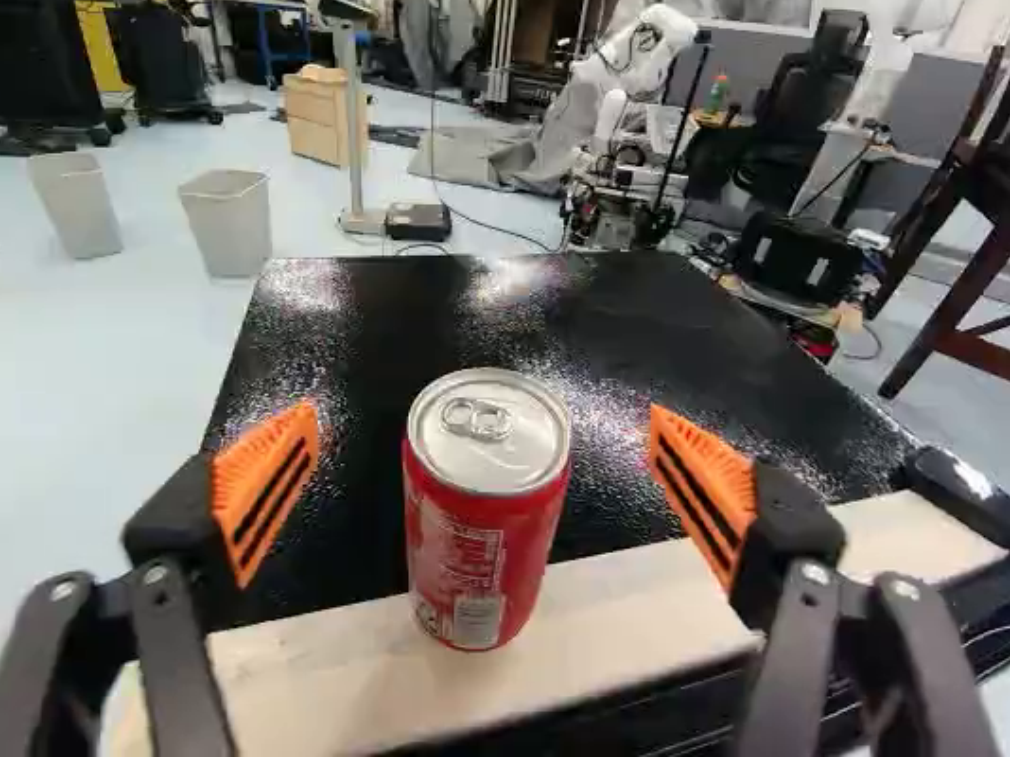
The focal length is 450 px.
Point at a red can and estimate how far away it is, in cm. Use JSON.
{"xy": [488, 430], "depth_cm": 14.4}
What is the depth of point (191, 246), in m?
2.140
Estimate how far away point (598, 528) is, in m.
0.239
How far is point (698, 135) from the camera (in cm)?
252.4
